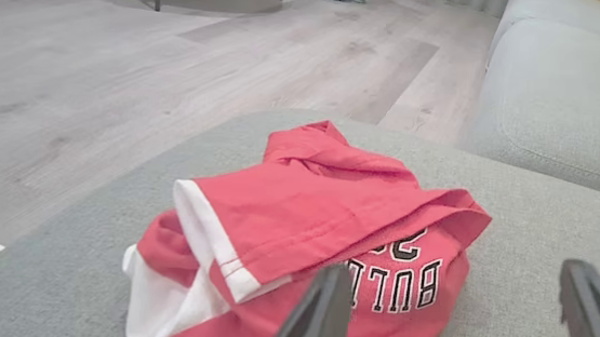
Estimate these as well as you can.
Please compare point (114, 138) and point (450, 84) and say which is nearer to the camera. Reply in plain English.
Between point (450, 84) and point (114, 138), the nearer to the camera turns out to be point (114, 138).

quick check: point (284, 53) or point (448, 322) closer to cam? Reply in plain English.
Of point (284, 53) and point (448, 322), the shallower in depth is point (448, 322).

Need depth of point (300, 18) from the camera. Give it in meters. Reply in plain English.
Point (300, 18) appears at a camera distance of 2.38m.

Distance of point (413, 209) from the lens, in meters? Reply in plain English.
Looking through the camera, point (413, 209) is about 0.28m away.

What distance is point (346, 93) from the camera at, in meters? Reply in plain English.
The range from the camera to point (346, 93) is 1.69m.

